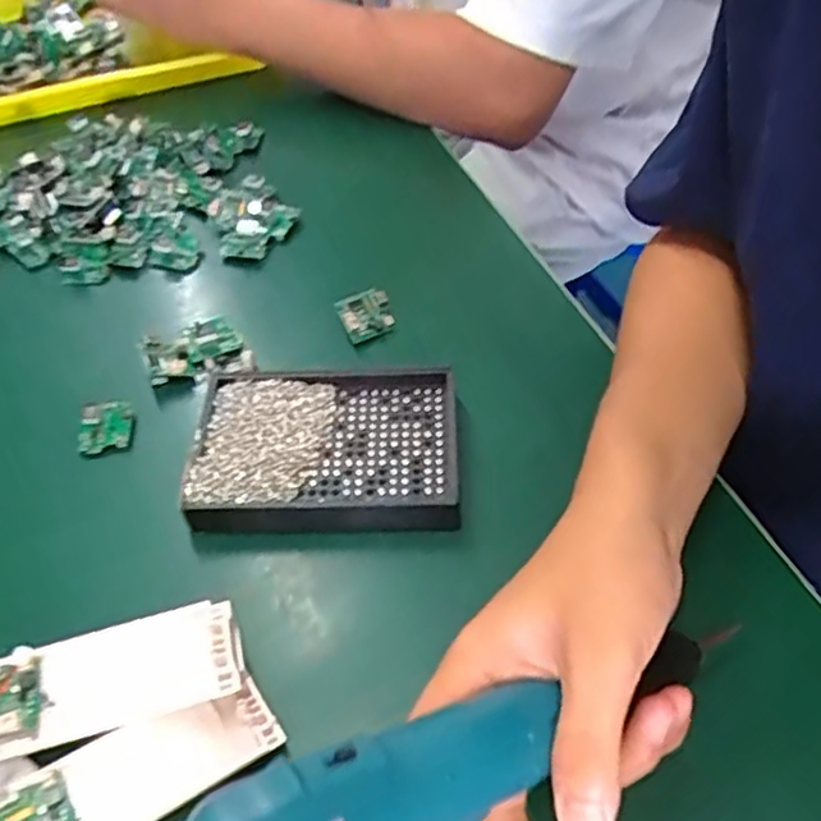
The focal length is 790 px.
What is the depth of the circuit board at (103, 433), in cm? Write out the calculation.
Opposite edges: (79, 429), (134, 429)
Real size ≈ 3.1 cm
Size in pixels = 134 - 79 = 55 px
Depth = focal length × real size / size in pixels = 790 × 3.1 / 55 = 44.5 cm
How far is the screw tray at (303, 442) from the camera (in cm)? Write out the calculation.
Opposite edges: (187, 458), (458, 455)
Real size ≈ 14.4 cm
Size in pixels = √((458 - 187)² + (458 - 455)²) = 271 px
Depth = focal length × real size / size in pixels = 790 × 14.4 / 271 = 42.0 cm
